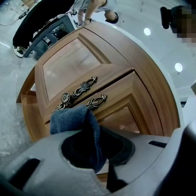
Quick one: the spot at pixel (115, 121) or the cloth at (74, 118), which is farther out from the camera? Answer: The spot at pixel (115, 121).
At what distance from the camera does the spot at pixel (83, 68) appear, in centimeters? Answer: Around 12.9 cm.
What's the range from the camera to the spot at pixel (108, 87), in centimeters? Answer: Around 11.3 cm.
